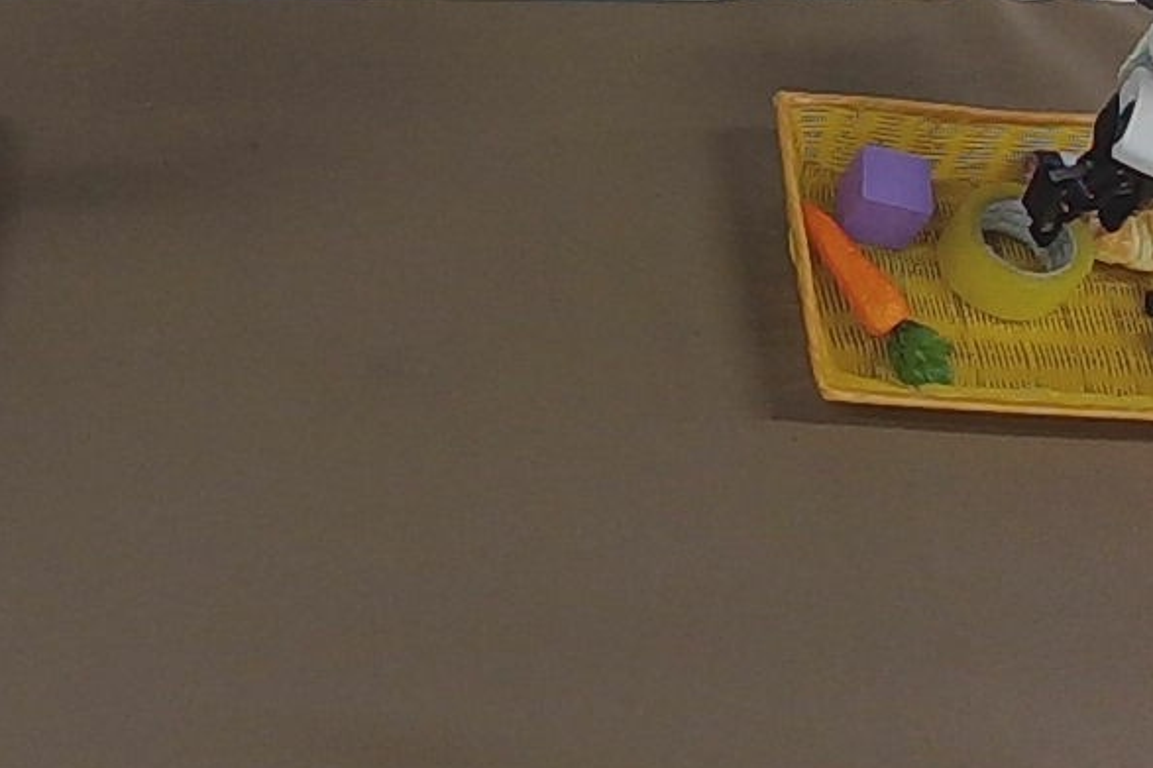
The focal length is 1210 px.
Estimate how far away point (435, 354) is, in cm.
100.2
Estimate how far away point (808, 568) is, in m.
0.90
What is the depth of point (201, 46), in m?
1.21
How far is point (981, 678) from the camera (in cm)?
85.6
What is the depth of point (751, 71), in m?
1.19
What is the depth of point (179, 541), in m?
0.91
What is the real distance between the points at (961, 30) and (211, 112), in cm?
75.9
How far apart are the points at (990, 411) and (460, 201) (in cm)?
46.8
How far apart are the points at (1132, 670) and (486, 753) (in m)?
0.47
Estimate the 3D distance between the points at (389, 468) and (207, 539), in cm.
14.8
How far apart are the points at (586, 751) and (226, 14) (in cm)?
76.8
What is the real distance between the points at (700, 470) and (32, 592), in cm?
51.3
